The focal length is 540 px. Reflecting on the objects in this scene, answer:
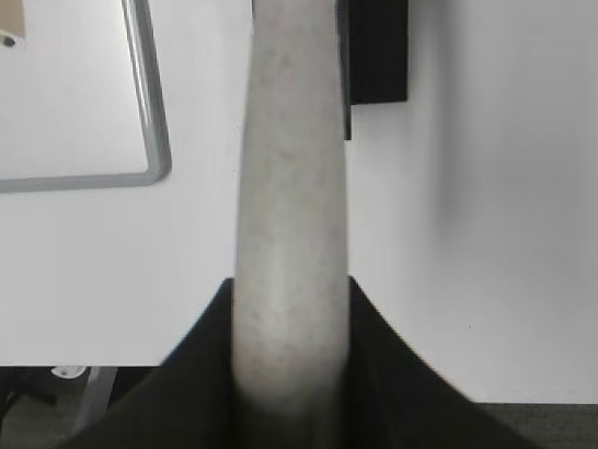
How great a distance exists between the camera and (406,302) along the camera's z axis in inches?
12.74

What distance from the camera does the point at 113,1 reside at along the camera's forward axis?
0.273 m

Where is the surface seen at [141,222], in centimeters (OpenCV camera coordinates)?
(-9.4, -0.1, 32.0)

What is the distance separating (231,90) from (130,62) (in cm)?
5.5

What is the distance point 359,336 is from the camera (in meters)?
0.092

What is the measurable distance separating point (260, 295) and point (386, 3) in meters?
0.220

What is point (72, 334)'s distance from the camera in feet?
1.151

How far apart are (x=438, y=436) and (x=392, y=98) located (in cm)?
23.7

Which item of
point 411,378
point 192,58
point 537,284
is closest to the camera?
point 411,378

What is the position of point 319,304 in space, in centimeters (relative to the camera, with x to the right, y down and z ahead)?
(0.3, 1.3, 8.7)

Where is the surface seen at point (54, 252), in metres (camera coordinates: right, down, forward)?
(-0.150, 0.017, 0.332)

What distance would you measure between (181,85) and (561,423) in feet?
3.635

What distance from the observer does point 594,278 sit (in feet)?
1.013

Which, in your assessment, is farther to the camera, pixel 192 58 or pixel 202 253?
pixel 202 253

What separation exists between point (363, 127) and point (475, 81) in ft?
0.203

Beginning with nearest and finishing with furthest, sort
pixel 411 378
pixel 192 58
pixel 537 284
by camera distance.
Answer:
pixel 411 378
pixel 192 58
pixel 537 284

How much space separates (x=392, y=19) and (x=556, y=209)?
0.137m

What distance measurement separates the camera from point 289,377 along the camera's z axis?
8.5 cm

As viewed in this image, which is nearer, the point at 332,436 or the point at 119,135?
the point at 332,436

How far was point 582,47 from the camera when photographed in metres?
0.268

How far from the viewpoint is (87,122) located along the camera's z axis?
0.297m

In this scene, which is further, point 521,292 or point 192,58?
point 521,292

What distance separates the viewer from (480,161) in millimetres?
291
